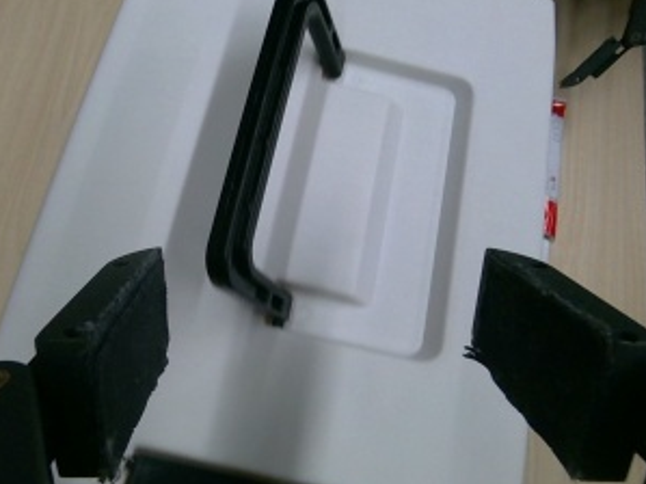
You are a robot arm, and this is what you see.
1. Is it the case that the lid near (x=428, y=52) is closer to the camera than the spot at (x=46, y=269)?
no
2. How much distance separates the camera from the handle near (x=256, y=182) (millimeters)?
119 millimeters
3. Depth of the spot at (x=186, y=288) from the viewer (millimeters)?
145 millimeters
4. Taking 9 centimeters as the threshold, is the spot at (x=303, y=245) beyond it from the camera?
yes
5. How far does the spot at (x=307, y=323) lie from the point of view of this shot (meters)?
0.156 meters
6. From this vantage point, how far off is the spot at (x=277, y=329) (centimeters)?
14.9 centimeters
